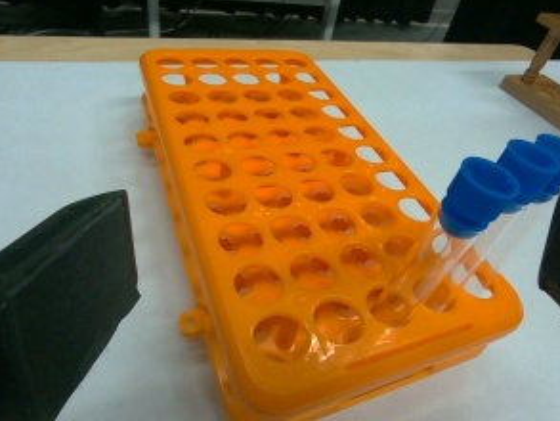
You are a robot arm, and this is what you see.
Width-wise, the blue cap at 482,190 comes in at 0.6 in.
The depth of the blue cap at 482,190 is 4.2 in.
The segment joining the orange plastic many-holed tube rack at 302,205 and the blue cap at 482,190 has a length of 3.7 in.
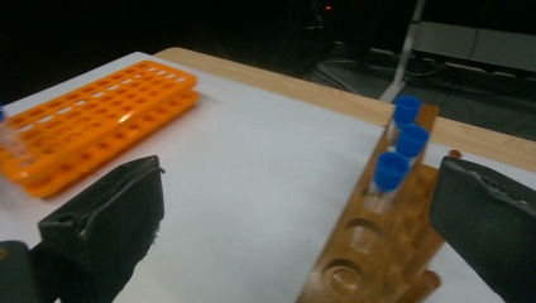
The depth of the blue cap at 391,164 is 5.8 in.
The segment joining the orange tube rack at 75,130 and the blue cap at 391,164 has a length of 13.0 in.
